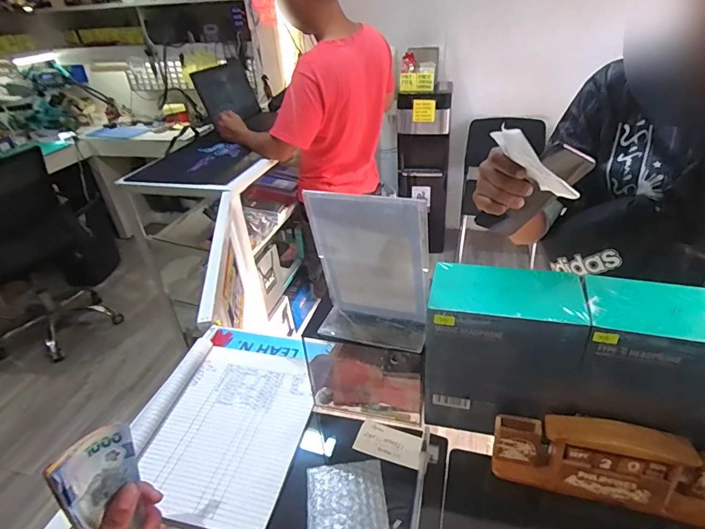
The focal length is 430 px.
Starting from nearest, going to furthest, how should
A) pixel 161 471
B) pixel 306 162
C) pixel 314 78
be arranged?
pixel 161 471
pixel 314 78
pixel 306 162

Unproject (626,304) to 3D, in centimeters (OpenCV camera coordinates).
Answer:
(28.3, 4.1, 43.0)

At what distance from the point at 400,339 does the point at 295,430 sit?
0.19 meters

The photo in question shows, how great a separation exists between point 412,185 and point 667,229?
6.737 ft

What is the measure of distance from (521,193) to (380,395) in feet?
1.04

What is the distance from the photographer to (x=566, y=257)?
77.3 cm

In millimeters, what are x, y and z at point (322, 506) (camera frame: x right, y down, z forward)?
(-32, 268, 473)

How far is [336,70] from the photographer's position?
4.384ft

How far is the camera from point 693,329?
394 millimetres

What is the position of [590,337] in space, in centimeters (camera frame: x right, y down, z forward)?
(23.9, 7.3, 41.9)

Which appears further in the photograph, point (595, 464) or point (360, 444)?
point (360, 444)

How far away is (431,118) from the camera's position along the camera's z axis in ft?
7.53

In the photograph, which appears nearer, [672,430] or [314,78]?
[672,430]

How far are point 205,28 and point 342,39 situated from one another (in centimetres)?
157.0

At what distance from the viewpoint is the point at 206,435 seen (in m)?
0.56

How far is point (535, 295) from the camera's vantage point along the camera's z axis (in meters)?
0.45

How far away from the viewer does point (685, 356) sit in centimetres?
39.3

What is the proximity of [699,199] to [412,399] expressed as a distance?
0.56 meters

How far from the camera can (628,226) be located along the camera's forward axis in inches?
27.21

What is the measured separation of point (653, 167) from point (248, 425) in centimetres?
73.5

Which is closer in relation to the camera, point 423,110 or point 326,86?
point 326,86

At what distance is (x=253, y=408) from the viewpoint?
1.939ft

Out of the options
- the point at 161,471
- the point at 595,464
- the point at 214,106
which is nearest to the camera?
the point at 595,464
